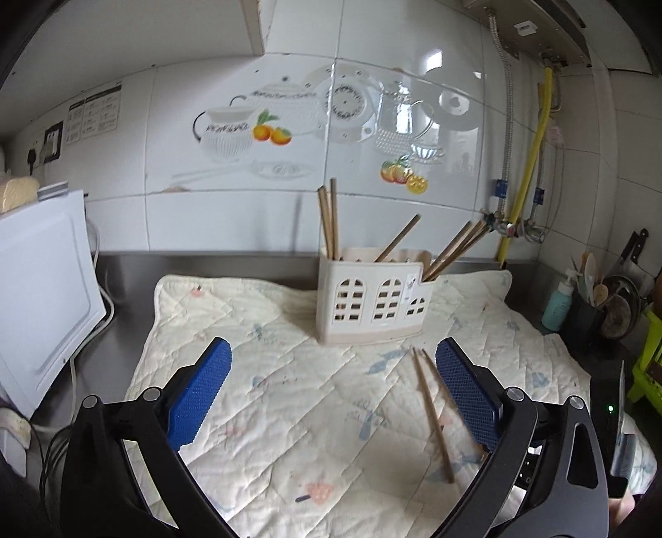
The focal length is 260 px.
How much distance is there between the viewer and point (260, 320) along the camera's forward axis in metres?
0.428

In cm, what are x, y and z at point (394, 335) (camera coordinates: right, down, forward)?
(10.4, 11.5, 41.6)

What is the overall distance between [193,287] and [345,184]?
32.1 centimetres

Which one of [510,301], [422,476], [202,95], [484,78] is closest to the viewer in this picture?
[422,476]

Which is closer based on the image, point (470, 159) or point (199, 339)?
point (199, 339)

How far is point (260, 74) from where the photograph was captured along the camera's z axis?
32.2 centimetres

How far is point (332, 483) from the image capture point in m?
0.180

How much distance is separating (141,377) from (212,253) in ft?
0.802

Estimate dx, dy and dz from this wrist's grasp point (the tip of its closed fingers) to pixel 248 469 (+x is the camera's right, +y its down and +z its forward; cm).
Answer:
(-8.3, 16.3, 5.1)

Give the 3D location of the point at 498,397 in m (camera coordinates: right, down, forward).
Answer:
(0.055, 0.043, 0.063)

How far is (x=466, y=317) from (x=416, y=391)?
0.270 m

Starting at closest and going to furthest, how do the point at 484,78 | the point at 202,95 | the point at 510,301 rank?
the point at 202,95 < the point at 484,78 < the point at 510,301

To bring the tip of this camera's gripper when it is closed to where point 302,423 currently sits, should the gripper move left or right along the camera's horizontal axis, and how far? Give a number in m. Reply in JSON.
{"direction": "left", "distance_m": 0.035}

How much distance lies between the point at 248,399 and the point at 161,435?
0.259 meters

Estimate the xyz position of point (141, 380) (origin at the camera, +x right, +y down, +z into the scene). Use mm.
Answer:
(-263, 154, 250)

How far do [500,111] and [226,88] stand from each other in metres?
0.574

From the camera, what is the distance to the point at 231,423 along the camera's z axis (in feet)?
0.758

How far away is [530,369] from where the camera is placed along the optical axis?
12.84 inches

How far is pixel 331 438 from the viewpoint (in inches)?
9.20

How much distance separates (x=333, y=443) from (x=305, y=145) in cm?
42.5

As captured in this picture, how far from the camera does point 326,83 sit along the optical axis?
350 mm

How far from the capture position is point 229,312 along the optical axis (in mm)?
421

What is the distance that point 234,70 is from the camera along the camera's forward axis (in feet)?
1.014

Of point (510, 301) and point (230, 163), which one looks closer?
point (230, 163)

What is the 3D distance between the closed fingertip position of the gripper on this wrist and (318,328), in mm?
286

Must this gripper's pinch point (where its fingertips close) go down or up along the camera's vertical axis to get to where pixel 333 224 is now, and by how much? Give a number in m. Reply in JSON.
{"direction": "up", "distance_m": 0.089}

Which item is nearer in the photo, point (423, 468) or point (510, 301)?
point (423, 468)
